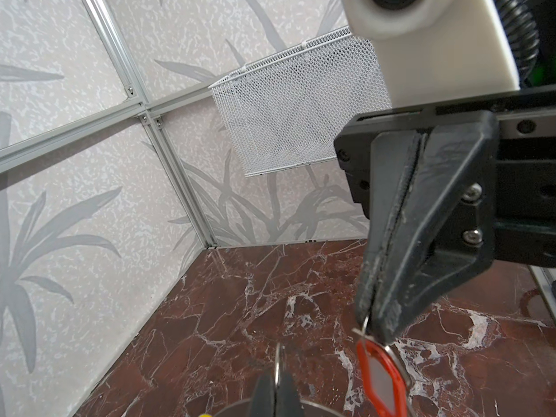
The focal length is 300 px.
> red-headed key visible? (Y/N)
Y
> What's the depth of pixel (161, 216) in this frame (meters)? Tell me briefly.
Along the camera's viewing axis, pixel (161, 216) is 0.773 metres out.
